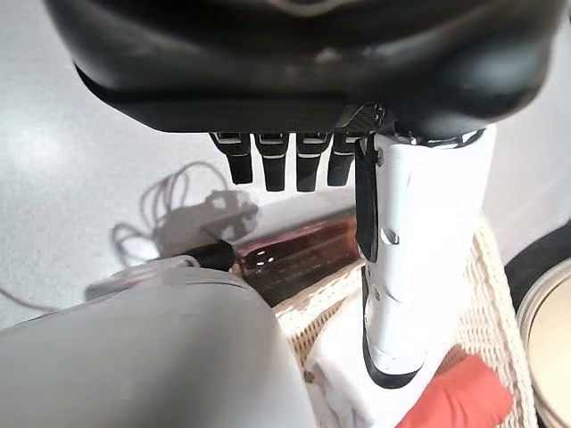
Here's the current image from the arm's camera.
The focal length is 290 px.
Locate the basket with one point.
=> (500, 295)
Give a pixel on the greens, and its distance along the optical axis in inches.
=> not in frame
